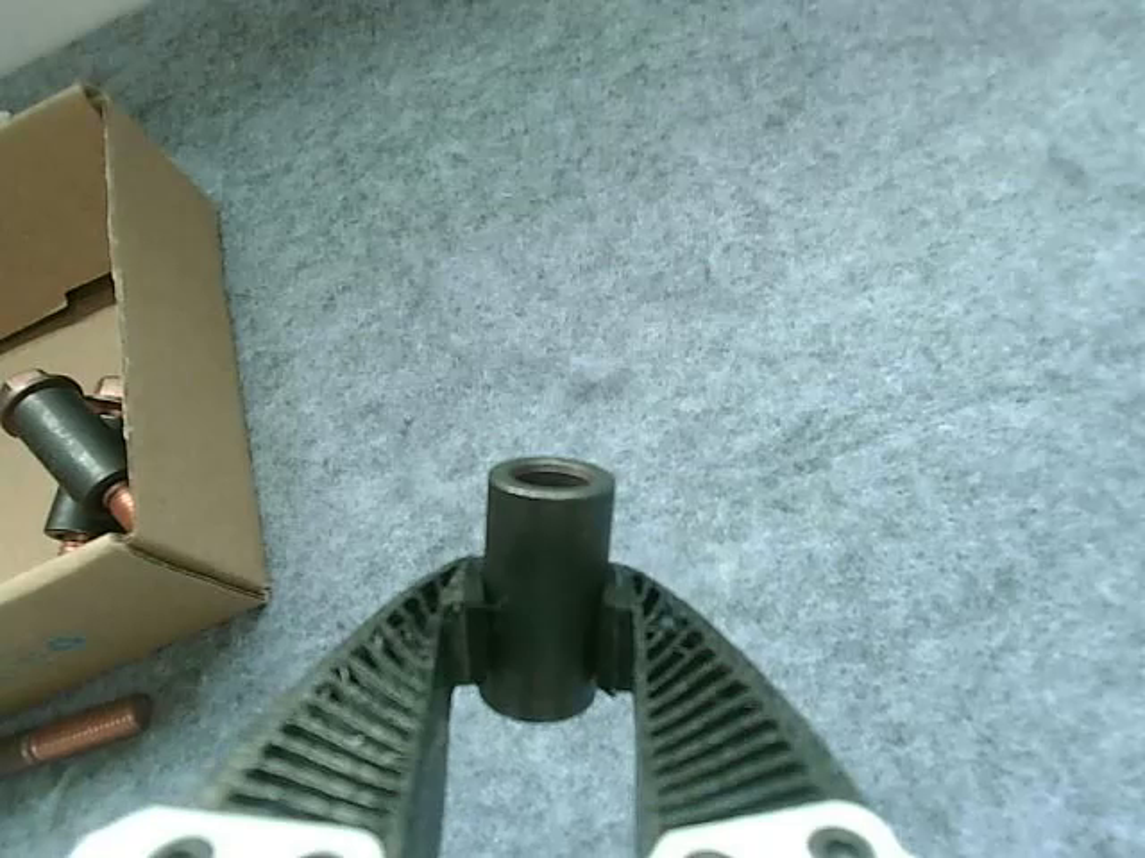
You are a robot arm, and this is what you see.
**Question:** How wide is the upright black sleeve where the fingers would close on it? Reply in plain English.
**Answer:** I'd estimate 1.7 centimeters.

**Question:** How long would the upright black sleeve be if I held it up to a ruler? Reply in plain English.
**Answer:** Around 3.8 centimeters, longest side.

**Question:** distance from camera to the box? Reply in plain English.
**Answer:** Its depth is about 20.9 centimeters.

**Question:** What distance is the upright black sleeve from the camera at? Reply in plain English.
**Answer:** 10.9 centimeters.

